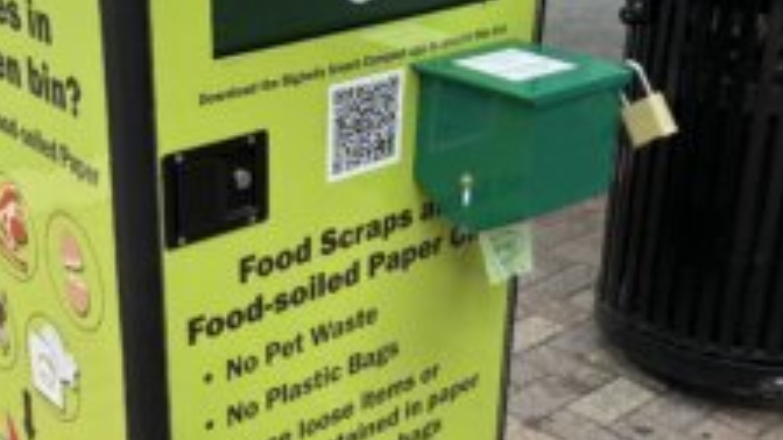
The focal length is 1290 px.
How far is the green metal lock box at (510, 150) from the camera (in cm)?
188.5
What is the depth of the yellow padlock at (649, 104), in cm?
206.2
